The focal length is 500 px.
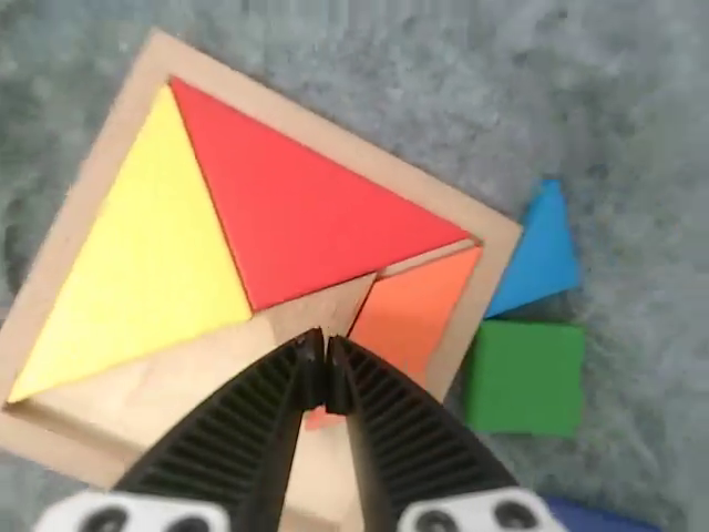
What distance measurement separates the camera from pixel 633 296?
172mm

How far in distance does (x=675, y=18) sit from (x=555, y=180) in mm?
70

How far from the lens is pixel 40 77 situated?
5.79 inches

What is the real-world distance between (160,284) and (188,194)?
0.027 meters

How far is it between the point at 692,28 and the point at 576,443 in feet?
0.484

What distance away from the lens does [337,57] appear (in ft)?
0.516

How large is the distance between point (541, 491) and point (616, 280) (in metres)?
0.075

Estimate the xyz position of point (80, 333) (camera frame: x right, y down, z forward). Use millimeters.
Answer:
(-76, 21, 143)

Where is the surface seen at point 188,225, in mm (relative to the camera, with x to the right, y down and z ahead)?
(-46, -10, 145)

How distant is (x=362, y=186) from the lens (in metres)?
0.151

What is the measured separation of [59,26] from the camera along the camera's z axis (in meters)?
0.147

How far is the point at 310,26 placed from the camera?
156mm

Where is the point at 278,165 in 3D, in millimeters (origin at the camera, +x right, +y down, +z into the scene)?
(-21, -28, 148)

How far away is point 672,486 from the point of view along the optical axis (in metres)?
0.175

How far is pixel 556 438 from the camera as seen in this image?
0.559ft

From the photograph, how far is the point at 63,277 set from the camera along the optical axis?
14.2 centimetres

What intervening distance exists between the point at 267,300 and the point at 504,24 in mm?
116

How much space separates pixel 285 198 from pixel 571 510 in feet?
0.453
